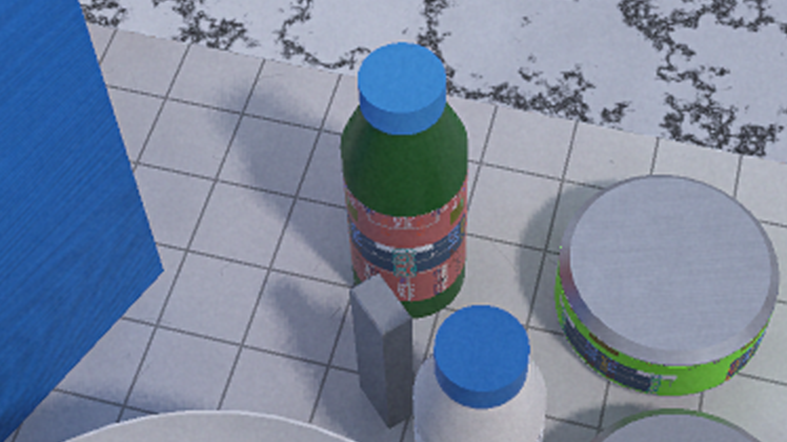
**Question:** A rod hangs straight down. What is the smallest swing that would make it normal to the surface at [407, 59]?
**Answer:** 0 degrees.

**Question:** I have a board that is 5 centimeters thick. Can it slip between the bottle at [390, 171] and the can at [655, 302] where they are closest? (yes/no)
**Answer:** No.

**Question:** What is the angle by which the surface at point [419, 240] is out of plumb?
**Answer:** 0 degrees.

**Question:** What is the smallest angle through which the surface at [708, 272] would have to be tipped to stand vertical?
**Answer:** 90 degrees.

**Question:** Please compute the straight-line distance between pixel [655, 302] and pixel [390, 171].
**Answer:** 12 centimeters.

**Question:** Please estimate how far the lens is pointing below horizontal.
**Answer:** 58 degrees.

